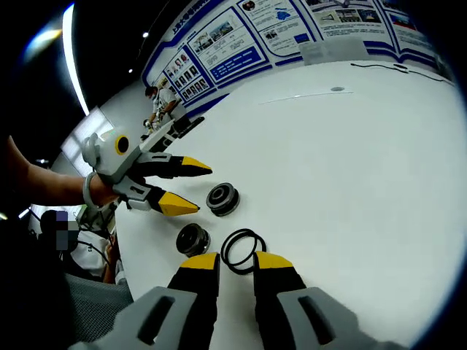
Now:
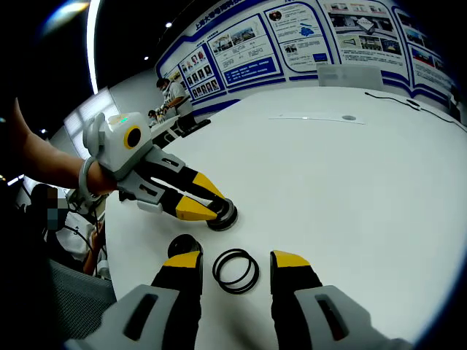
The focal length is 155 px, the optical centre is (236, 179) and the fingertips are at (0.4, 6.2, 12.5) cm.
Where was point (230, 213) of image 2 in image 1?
[231, 195]
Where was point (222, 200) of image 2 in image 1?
[222, 185]
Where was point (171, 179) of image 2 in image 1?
[163, 171]
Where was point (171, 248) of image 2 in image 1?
[178, 239]
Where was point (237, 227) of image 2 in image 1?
[241, 208]
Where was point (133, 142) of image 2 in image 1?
[123, 148]
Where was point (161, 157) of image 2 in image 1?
[151, 156]
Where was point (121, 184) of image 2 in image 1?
[116, 187]
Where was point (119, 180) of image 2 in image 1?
[115, 183]
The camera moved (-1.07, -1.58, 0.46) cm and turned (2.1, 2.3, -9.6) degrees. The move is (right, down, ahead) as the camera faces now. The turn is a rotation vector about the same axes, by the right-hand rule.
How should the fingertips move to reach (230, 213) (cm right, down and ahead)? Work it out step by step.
In image 1: (231, 195)
Lens distortion: small
Without the rotation = (231, 195) rotated by (-2.1, -2.3, 9.6) degrees = (222, 199)
Shift in y = 199 - 213 = -14 px
Pixels from centre = 199 - 179 = 20 px
Depth = (focal length * move down - pixels from centre * move ahead) / shift = (155 * (-1.58) - 20 * 0.46) / (-14) = (-244.9 - 9.2) / (-14) = -254.1 / (-14) = 18.1 cm
Right of the camera = (x - centre x) * depth / focal length = (230 - 236) * 18.1 / 155 = -0.7 cm
Down from the camera = (y - centre y) * depth / focal length = (213 - 179) * 18.1 / 155 = 4.0 cm
Offset = (right, down, depth) - fingertips = (-0.7, 4.0, 18.1) - (0.4, 6.2, 12.5) = (-1.1, -2.2, 5.6) cm
Is that point where the fingertips would close? no
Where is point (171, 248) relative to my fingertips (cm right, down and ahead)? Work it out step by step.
In image 1: (178, 239)
Lens distortion: too large to triangulate
Depth ~ 16.2 cm
Right of the camera ~ -7.9 cm
Down from the camera ~ 8.3 cm
Offset = (right, down, depth) - fingertips = (-7.9, 8.3, 16.2) - (0.4, 6.2, 12.5) = (-8.3, 2.1, 3.7) cm
Is that point where the fingertips would close? no
